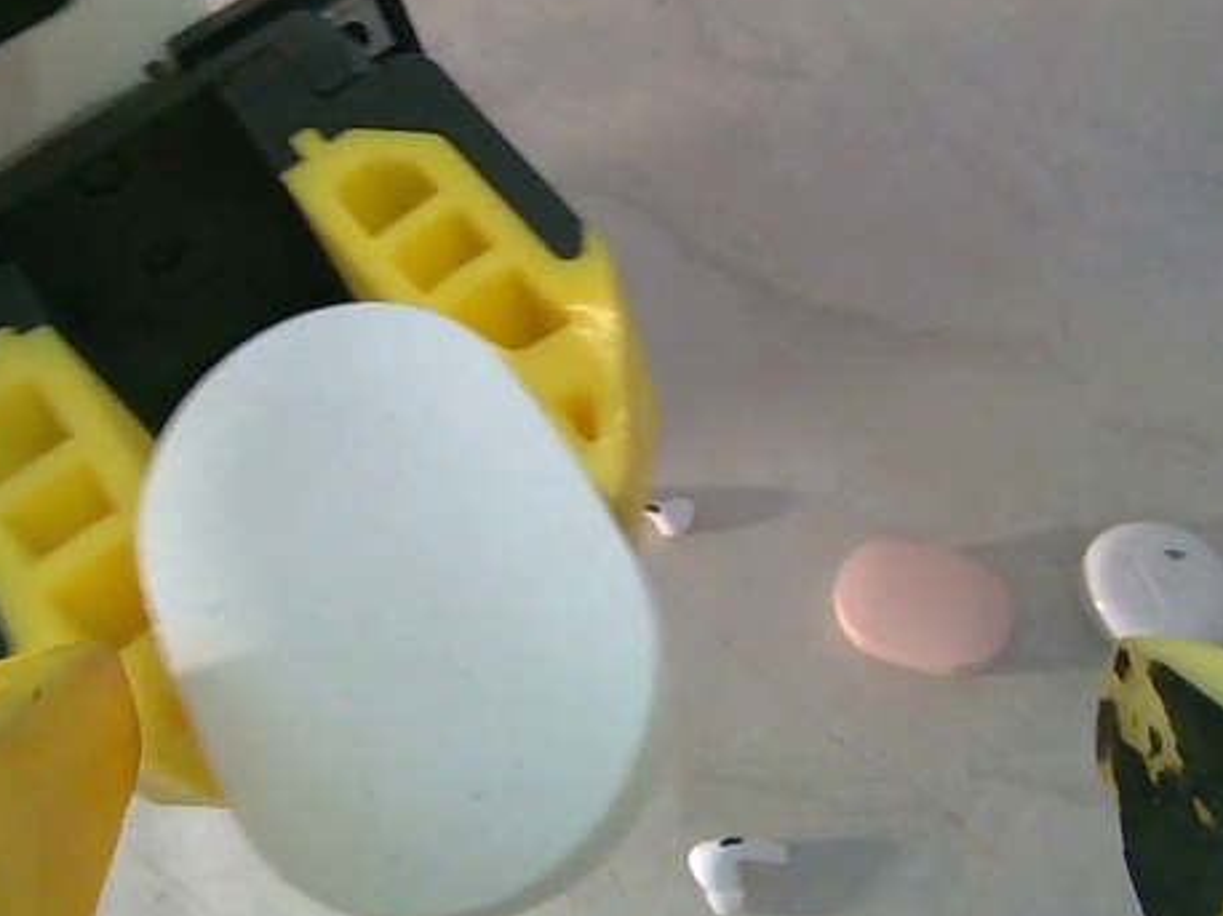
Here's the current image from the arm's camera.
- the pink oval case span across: 6.0 cm
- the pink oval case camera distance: 36.3 cm
